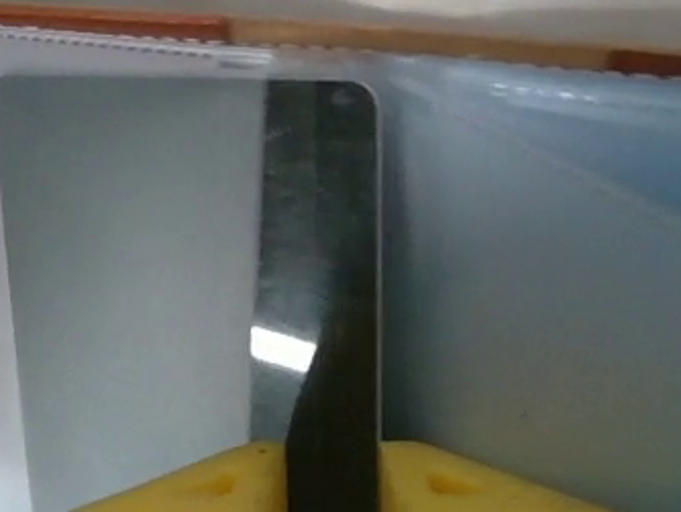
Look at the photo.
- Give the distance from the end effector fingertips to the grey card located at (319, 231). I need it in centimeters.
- Around 3.0 cm, I'd say.
